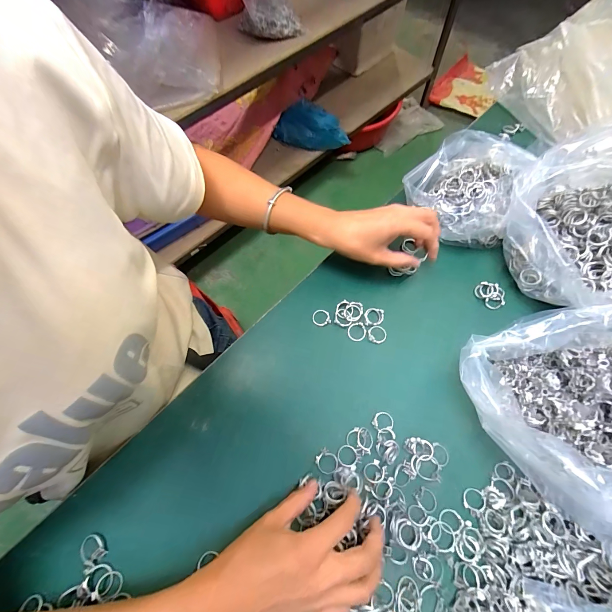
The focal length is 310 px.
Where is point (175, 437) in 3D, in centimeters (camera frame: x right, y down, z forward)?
(-13.5, 13.7, 32.0)

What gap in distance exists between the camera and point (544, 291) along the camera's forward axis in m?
0.36

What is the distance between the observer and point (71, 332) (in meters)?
0.19

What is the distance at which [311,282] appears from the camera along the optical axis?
39.6cm

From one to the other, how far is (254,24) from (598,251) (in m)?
0.92

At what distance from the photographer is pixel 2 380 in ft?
0.56

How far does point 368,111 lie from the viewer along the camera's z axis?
1.30m

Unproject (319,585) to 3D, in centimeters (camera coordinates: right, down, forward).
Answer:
(0.9, 20.2, 22.3)

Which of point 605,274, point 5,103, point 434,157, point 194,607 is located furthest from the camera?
point 434,157

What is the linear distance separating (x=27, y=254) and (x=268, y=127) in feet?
3.81

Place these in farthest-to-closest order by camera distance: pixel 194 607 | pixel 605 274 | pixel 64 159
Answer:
pixel 605 274
pixel 194 607
pixel 64 159

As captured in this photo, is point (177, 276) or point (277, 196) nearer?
point (277, 196)

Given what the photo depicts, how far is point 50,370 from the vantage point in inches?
7.31

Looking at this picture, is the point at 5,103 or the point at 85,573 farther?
the point at 85,573

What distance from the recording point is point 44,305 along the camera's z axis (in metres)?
0.18

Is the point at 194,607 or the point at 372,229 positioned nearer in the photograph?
the point at 194,607

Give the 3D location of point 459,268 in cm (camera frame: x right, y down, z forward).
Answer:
(20.3, -5.0, 40.7)

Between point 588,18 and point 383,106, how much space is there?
784mm

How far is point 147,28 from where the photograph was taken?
2.601 feet

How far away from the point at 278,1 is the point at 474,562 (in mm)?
1122

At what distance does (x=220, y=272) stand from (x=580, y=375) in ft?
3.65

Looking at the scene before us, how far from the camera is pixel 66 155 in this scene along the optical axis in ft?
0.56

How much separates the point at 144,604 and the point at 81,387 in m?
0.16
